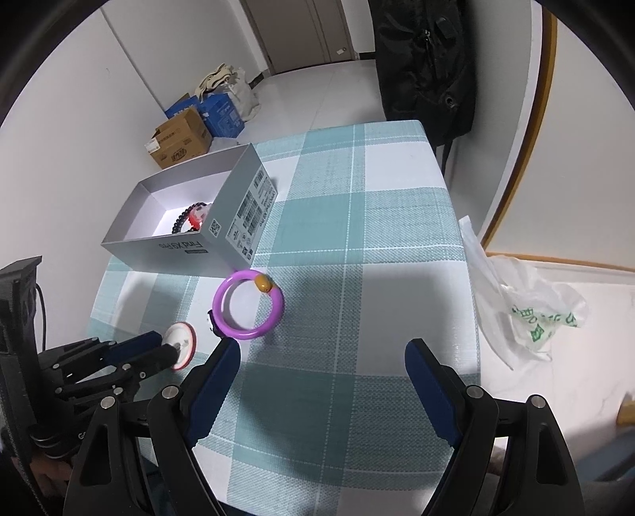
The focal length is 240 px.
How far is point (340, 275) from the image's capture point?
0.167 meters

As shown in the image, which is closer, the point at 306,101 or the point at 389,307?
the point at 389,307

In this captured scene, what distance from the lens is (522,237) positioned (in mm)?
361

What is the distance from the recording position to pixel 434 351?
0.419 feet

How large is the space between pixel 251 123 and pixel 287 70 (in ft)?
3.856

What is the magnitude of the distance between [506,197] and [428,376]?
35.9 centimetres

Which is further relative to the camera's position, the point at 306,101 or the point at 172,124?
the point at 306,101

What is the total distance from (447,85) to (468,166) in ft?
0.640

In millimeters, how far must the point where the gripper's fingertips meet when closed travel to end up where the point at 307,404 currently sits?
42

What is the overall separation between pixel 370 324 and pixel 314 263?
62 mm

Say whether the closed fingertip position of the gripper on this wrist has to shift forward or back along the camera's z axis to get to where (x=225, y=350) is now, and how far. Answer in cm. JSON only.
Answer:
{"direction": "back", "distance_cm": 3.4}

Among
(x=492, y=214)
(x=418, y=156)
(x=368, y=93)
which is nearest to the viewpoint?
(x=418, y=156)

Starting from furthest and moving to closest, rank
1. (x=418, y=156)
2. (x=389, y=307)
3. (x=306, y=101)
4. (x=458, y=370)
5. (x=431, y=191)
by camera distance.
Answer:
(x=306, y=101) → (x=418, y=156) → (x=431, y=191) → (x=389, y=307) → (x=458, y=370)

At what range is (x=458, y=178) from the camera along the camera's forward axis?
47.7cm

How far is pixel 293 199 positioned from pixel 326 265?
0.270ft

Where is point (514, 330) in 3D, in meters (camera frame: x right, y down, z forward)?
(0.403, 0.117, 0.391)

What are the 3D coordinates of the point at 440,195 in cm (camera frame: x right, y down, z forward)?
(9.6, -6.5, 17.7)

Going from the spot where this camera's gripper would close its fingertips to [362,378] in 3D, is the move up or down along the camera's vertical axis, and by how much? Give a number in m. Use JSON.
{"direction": "down", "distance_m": 0.023}

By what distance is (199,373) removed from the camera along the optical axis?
79 mm

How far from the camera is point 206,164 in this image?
0.659 feet

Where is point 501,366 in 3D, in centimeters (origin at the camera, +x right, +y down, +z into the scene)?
(42.4, 21.8, 44.2)

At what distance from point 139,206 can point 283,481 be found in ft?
1.045

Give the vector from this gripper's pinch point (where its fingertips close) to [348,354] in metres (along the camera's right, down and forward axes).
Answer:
(0.014, 0.011, 0.011)

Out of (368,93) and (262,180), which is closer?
(262,180)

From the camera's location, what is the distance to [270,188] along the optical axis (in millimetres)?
213

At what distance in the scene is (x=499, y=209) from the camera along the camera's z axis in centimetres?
31.7

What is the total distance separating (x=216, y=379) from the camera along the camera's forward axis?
82mm
